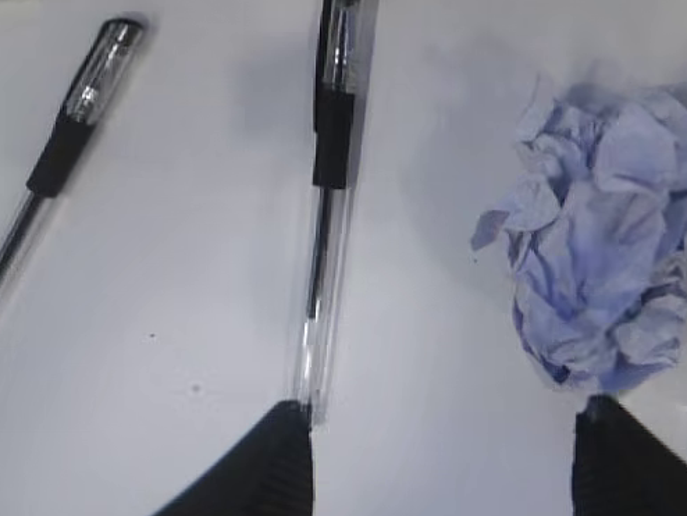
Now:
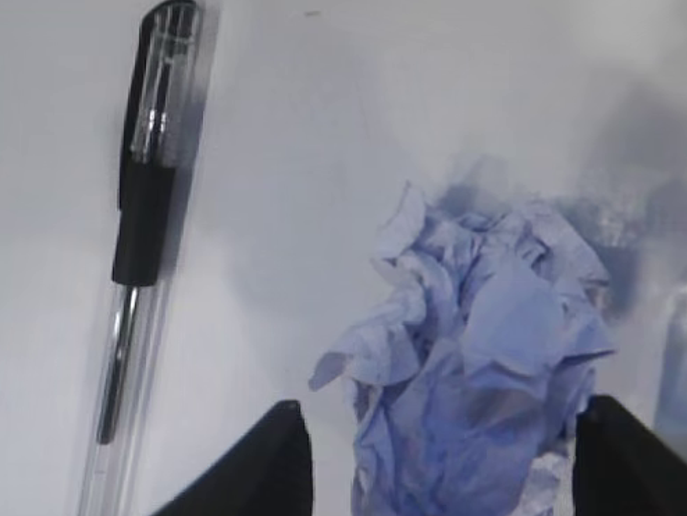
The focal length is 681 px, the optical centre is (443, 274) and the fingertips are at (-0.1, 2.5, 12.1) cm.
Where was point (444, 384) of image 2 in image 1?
[582, 212]
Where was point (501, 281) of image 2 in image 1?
[623, 122]
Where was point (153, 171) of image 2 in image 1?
[339, 97]
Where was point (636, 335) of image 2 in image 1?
out of view
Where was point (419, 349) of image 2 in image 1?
[559, 198]
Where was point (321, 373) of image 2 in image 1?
[481, 232]
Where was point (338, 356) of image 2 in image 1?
[493, 214]
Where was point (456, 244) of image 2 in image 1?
[581, 125]
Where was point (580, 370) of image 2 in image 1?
out of view
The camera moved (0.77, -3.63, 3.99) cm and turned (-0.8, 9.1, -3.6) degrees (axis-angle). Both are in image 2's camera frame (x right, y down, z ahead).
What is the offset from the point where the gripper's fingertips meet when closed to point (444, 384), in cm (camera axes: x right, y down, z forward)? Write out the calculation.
Same point in image 1: (582, 212)
Lens distortion: small
With the camera's turn undone = (582, 212) rotated by (0.8, -9.1, 3.6) degrees = (476, 209)
Disparity in y = 209 - 384 = -175 px
Pixels from centre = 209 - 274 = -65 px
Depth = (focal length * move down - pixels from centre * move ahead) / disparity = (681 * (-3.63) - (-65) * 3.99) / (-175) = (-2472.03 - (-259.35)) / (-175) = -2212.68 / (-175) = 12.6 cm
Right of the camera = (x - centre x) * depth / focal length = (444 - 443) * 12.6 / 681 = 0.0 cm
Down from the camera = (y - centre y) * depth / focal length = (384 - 274) * 12.6 / 681 = 2.0 cm
Offset = (right, down, depth) - fingertips = (0.0, 2.0, 12.6) - (-0.1, 2.5, 12.1) = (0.1, -0.5, 0.5) cm
Is that point where the fingertips would close? maybe
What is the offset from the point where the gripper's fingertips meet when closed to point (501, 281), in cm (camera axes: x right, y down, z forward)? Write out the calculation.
Same point in image 1: (623, 122)
Lens distortion: small
With the camera's turn undone = (623, 122) rotated by (0.8, -9.1, 3.6) degrees = (521, 125)
Disparity in y = 125 - 281 = -156 px
Pixels from centre = 125 - 274 = -149 px
Depth = (focal length * move down - pixels from centre * move ahead) / disparity = (681 * (-3.63) - (-149) * 3.99) / (-156) = (-2472.03 - (-594.51)) / (-156) = -1877.52 / (-156) = 12.0 cm
Right of the camera = (x - centre x) * depth / focal length = (501 - 443) * 12.0 / 681 = 1.0 cm
Down from the camera = (y - centre y) * depth / focal length = (281 - 274) * 12.0 / 681 = 0.1 cm
Offset = (right, down, depth) - fingertips = (1.0, 0.1, 12.0) - (-0.1, 2.5, 12.1) = (1.1, -2.4, -0.1) cm
Is that point where the fingertips would close? no
